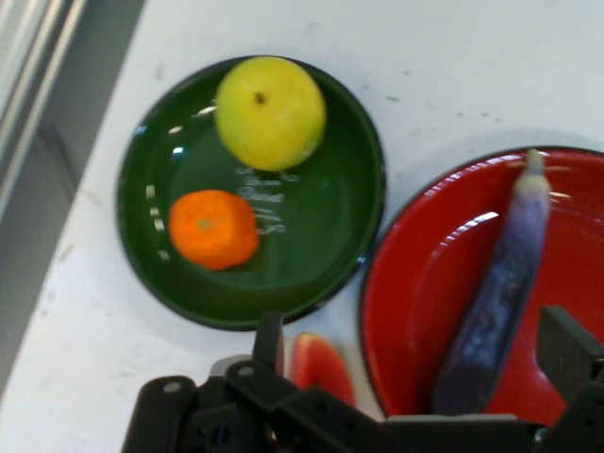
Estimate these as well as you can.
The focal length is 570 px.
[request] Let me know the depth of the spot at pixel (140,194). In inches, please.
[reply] The spot at pixel (140,194) sits about 19.0 inches away.
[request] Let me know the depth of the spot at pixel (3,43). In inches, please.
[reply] The spot at pixel (3,43) sits about 23.2 inches away.
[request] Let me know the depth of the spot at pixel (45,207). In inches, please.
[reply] The spot at pixel (45,207) sits about 29.4 inches away.
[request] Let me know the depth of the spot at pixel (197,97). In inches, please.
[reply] The spot at pixel (197,97) sits about 19.1 inches away.
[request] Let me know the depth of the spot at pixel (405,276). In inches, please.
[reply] The spot at pixel (405,276) sits about 16.7 inches away.
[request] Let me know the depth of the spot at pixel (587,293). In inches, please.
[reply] The spot at pixel (587,293) sits about 15.8 inches away.
